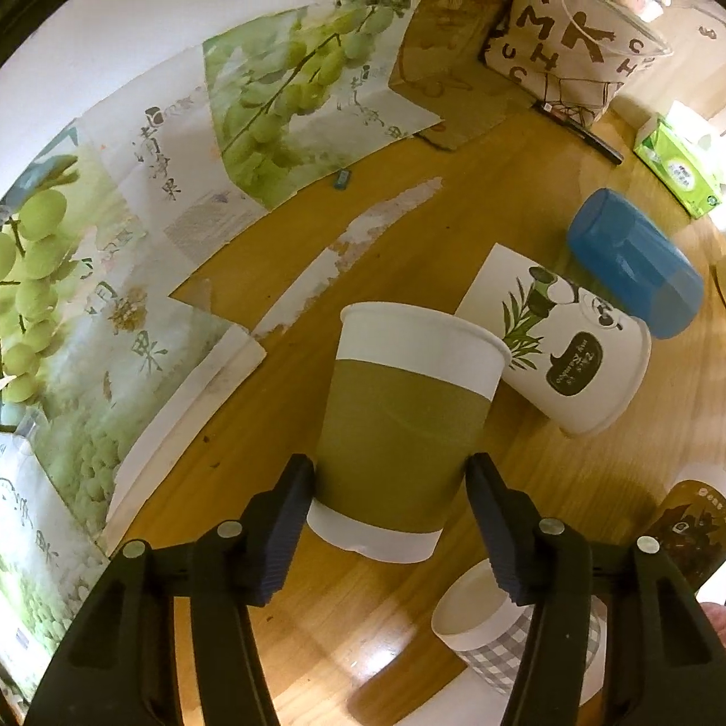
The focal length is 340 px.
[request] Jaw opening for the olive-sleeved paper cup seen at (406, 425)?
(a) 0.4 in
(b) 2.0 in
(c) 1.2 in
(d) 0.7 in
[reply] (b)
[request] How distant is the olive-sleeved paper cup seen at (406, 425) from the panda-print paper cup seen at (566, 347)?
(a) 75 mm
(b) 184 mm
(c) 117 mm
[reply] (a)
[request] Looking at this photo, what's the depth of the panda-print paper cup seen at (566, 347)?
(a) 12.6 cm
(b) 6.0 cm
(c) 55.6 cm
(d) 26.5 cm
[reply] (a)
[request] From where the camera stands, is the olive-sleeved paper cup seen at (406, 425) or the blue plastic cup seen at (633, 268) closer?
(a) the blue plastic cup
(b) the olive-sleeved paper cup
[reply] (b)
